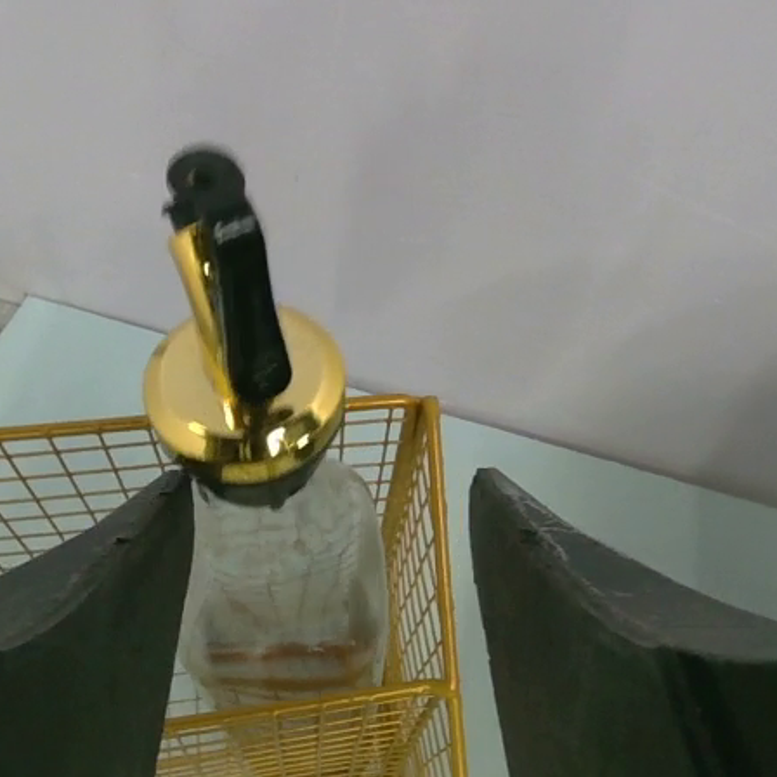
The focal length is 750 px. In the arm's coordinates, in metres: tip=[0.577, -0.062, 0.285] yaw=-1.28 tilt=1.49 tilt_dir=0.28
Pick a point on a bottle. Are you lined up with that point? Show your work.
Bottle: pixel (287, 625)
Where the gripper would land, going straight down: (331, 491)
Gap right in the picture ≈ -0.010 m
Gap up in the picture ≈ -0.010 m
Picture right, in the arm's axes = (cos(yaw), sin(yaw)) = (cos(-1.28), sin(-1.28)) = (0.287, -0.958)
Picture up, in the arm's axes = (-sin(yaw), cos(yaw)) = (0.958, 0.287)
Move = gap right × picture right + gap up × picture up = -0.010 × (0.287, -0.958) + (-0.010) × (0.958, 0.287) = (-0.012, 0.007) m
New position = tip + move = (0.577, -0.062) + (-0.012, 0.007) = (0.565, -0.055) m
Distance to move = √((-0.012)² + 0.007²) = 0.014 m
Lined up (within 0.02 m)? 0.014 < 0.02, so yes
